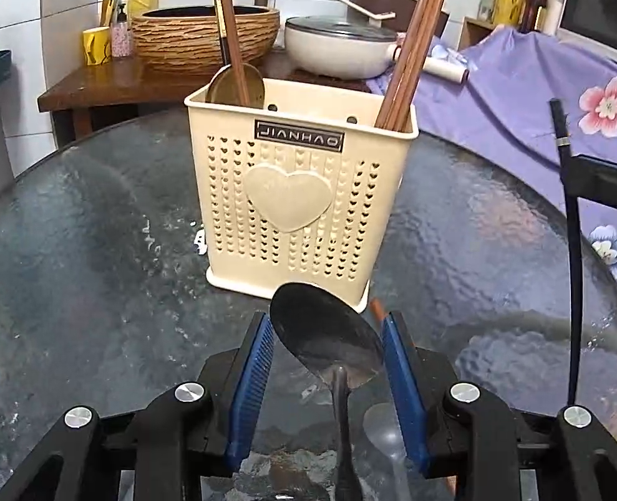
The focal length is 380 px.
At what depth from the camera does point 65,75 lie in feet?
2.63

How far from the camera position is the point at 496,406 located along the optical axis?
0.07m

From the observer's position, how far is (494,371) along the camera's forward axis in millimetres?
264

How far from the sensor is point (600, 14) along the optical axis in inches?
25.68

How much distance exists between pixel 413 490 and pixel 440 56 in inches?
34.28

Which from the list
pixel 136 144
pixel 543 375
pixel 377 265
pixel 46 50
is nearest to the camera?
pixel 543 375

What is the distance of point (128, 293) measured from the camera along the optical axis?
295mm

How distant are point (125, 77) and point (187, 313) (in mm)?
764

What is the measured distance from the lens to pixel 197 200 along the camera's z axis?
0.41m

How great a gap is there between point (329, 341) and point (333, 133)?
0.408 ft

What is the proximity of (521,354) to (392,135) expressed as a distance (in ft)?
0.71

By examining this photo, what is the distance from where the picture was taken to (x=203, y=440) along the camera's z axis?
0.232 feet

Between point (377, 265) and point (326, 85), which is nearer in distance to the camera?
point (377, 265)

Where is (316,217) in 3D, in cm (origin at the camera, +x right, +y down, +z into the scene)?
(0.5, -2.1, 24.8)

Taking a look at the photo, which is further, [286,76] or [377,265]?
[286,76]

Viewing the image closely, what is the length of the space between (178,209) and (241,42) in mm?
557

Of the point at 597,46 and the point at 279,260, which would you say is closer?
the point at 279,260

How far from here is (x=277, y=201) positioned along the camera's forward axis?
245 mm

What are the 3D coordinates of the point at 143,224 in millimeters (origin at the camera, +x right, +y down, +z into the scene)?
(-169, -25, 367)

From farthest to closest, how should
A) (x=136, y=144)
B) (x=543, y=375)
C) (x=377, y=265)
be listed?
(x=136, y=144) > (x=377, y=265) > (x=543, y=375)

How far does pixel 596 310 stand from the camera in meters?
0.32

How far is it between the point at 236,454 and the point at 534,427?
0.06m

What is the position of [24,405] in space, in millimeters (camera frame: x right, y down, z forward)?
(-201, 114, 198)
